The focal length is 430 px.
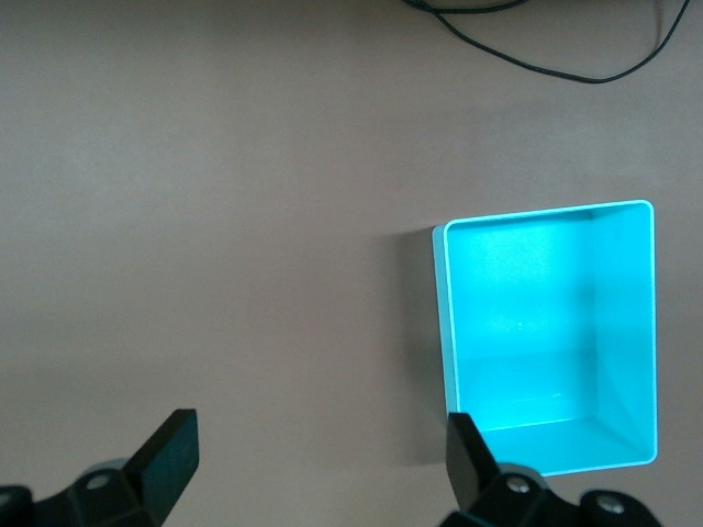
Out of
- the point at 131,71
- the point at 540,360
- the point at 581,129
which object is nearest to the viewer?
the point at 131,71

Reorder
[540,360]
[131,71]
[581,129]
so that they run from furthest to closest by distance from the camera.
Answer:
1. [540,360]
2. [581,129]
3. [131,71]

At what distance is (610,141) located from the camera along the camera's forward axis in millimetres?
565

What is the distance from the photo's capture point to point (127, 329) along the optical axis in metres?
0.565

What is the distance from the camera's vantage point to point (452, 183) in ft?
1.844

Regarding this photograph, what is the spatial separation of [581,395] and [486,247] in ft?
0.856

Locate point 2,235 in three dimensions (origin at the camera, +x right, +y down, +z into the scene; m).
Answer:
(-0.453, -0.038, 0.543)

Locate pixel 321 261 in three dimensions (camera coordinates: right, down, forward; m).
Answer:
(-0.044, -0.005, 0.566)

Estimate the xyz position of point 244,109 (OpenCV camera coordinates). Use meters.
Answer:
(-0.140, -0.199, 0.539)

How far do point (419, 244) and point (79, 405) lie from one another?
20.11 inches

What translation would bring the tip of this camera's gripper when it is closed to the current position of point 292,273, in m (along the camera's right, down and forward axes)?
(-0.071, -0.048, 0.403)

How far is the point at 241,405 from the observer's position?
0.585 meters

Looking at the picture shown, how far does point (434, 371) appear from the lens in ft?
1.943

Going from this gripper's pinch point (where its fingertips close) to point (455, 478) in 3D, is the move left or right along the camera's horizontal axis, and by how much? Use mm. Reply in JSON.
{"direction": "right", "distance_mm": 43}

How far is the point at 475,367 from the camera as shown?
59.4 cm

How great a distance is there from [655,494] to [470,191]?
535 millimetres

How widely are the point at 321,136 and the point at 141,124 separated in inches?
8.99

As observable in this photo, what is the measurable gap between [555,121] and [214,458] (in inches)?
25.73

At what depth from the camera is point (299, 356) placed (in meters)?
0.580

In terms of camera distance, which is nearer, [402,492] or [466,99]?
[466,99]

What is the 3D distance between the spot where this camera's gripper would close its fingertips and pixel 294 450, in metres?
0.483

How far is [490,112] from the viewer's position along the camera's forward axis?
21.78 inches

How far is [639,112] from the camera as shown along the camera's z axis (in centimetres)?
56.2

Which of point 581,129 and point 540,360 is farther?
point 540,360

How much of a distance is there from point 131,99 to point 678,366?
0.832 m

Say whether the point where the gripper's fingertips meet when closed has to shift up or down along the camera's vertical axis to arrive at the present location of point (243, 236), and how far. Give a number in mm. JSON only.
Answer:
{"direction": "up", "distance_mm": 97}

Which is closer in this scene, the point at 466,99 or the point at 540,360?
the point at 466,99
